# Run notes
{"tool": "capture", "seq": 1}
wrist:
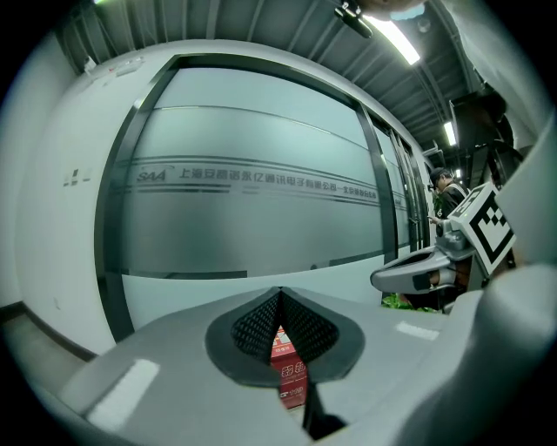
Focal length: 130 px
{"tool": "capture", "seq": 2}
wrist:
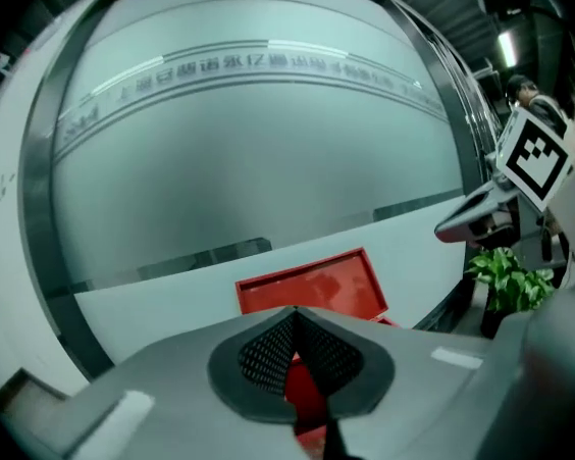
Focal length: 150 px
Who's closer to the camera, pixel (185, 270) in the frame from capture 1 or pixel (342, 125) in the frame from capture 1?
pixel (185, 270) in the frame from capture 1

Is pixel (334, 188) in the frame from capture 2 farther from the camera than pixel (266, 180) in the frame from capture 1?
no

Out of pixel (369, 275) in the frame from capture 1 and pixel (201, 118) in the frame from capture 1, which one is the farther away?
pixel (369, 275) in the frame from capture 1

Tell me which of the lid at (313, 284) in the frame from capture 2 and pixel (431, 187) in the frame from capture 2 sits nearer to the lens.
the lid at (313, 284) in the frame from capture 2

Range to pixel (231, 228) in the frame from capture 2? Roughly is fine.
33 cm

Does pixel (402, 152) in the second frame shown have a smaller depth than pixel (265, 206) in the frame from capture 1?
yes

